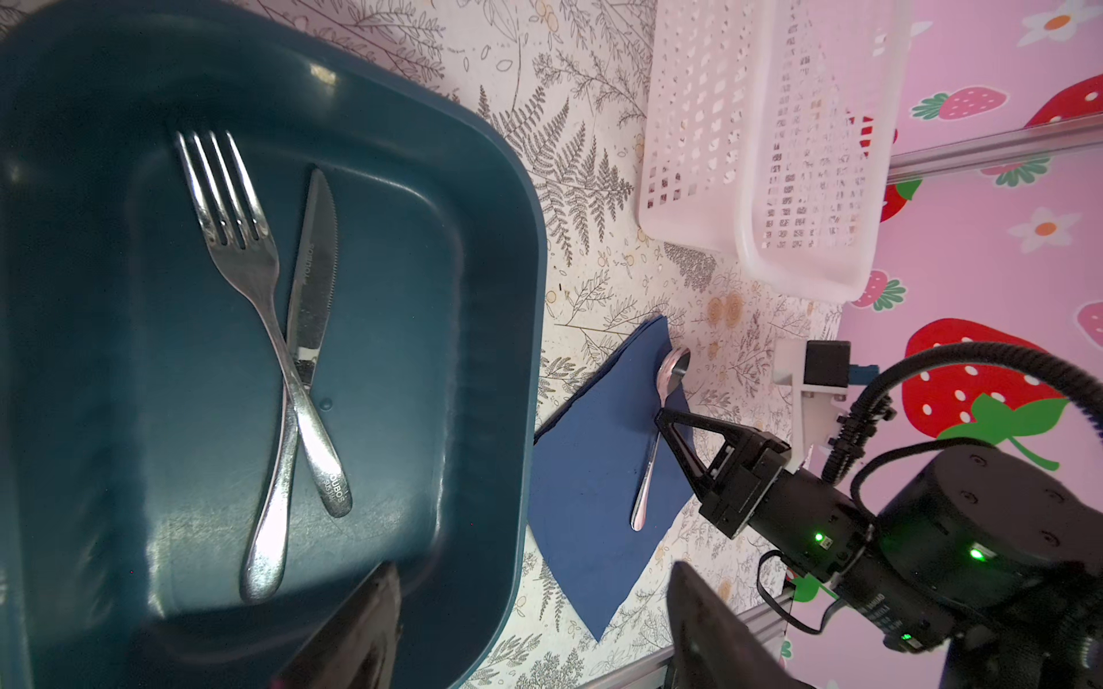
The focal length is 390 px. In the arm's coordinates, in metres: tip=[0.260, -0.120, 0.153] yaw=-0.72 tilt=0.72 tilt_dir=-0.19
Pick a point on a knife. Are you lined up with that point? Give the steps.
Knife: pixel (316, 264)
Going straight down, the gripper lands at: (369, 437)
Offset right in the image ≈ -0.022 m
Offset up in the image ≈ 0.082 m
Image right, in the arm's axes = (cos(yaw), sin(yaw)) = (cos(-0.72), sin(-0.72)) = (0.752, -0.659)
Image up, in the arm's axes = (-sin(yaw), cos(yaw)) = (0.659, 0.752)
Move = offset right × image right + offset up × image up = -0.022 × (0.752, -0.659) + 0.082 × (0.659, 0.752) = (0.037, 0.076) m
Target = tip + move = (0.260, -0.120) + (0.037, 0.076) = (0.297, -0.044) m
Length of the move = √(0.037² + 0.076²) = 0.085 m
Lined up (within 0.02 m)? 0.085 ≥ 0.02, so no
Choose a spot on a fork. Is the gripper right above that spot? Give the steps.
Fork: pixel (239, 242)
Going straight down, the gripper lands at: (369, 437)
Offset right in the image ≈ -0.049 m
Offset up in the image ≈ 0.090 m
Image right, in the arm's axes = (cos(yaw), sin(yaw)) = (cos(-0.72), sin(-0.72)) = (0.752, -0.659)
Image up, in the arm's axes = (-sin(yaw), cos(yaw)) = (0.659, 0.752)
Move = offset right × image right + offset up × image up = -0.049 × (0.752, -0.659) + 0.090 × (0.659, 0.752) = (0.022, 0.100) m
Target = tip + move = (0.260, -0.120) + (0.022, 0.100) = (0.282, -0.020) m
Length of the move = √(0.022² + 0.100²) = 0.102 m
Lined up (within 0.02 m)? 0.102 ≥ 0.02, so no
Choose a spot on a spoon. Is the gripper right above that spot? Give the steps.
Spoon: pixel (675, 364)
Going straight down, the gripper lands at: (369, 437)
Offset right in the image ≈ 0.263 m
Offset up in the image ≈ 0.015 m
Image right, in the arm's axes = (cos(yaw), sin(yaw)) = (cos(-0.72), sin(-0.72)) = (0.752, -0.659)
Image up, in the arm's axes = (-sin(yaw), cos(yaw)) = (0.659, 0.752)
Move = offset right × image right + offset up × image up = 0.263 × (0.752, -0.659) + 0.015 × (0.659, 0.752) = (0.208, -0.162) m
Target = tip + move = (0.260, -0.120) + (0.208, -0.162) = (0.468, -0.282) m
Length of the move = √(0.208² + (-0.162)²) = 0.264 m
Lined up (within 0.02 m)? 0.264 ≥ 0.02, so no
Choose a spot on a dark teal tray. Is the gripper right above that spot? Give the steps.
Dark teal tray: pixel (139, 374)
Going straight down, the gripper lands at: (369, 437)
Offset right in the image ≈ -0.083 m
Offset up in the image ≈ 0.040 m
Image right, in the arm's axes = (cos(yaw), sin(yaw)) = (cos(-0.72), sin(-0.72)) = (0.752, -0.659)
Image up, in the arm's axes = (-sin(yaw), cos(yaw)) = (0.659, 0.752)
Move = offset right × image right + offset up × image up = -0.083 × (0.752, -0.659) + 0.040 × (0.659, 0.752) = (-0.036, 0.085) m
Target = tip + move = (0.260, -0.120) + (-0.036, 0.085) = (0.224, -0.035) m
Length of the move = √((-0.036)² + 0.085²) = 0.092 m
Lined up (within 0.02 m)? 0.092 ≥ 0.02, so no
